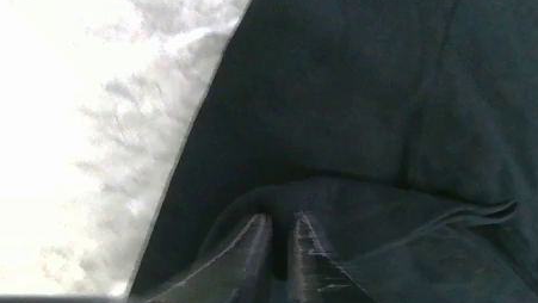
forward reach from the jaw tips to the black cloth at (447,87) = 79 millimeters
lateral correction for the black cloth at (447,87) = right
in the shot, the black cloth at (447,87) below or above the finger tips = above
